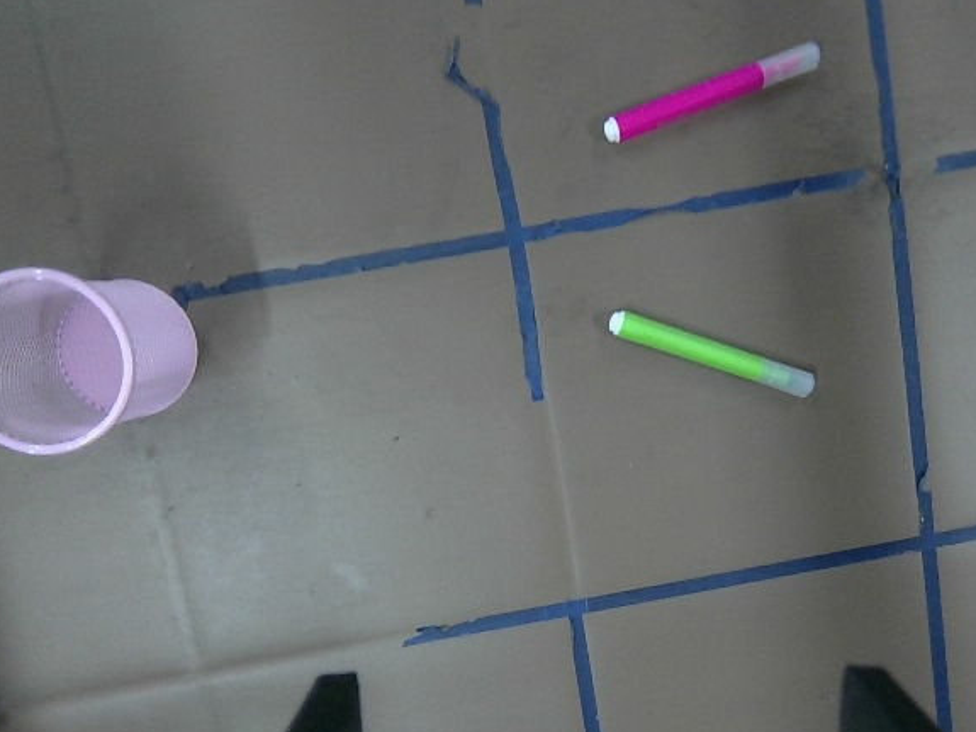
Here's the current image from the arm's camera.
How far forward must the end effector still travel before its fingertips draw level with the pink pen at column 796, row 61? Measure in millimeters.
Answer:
Around 337 mm to go.
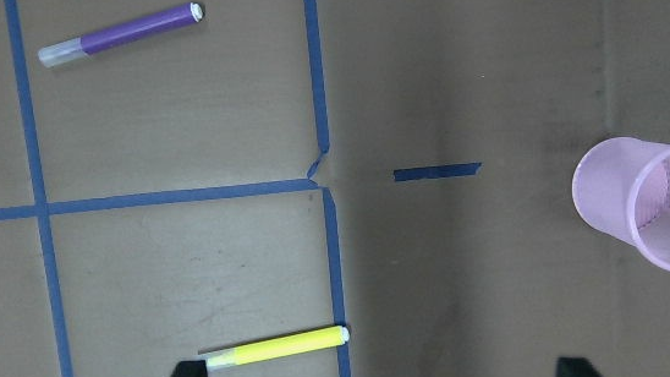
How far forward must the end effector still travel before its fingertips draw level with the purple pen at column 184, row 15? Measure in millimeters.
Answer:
Around 305 mm to go.
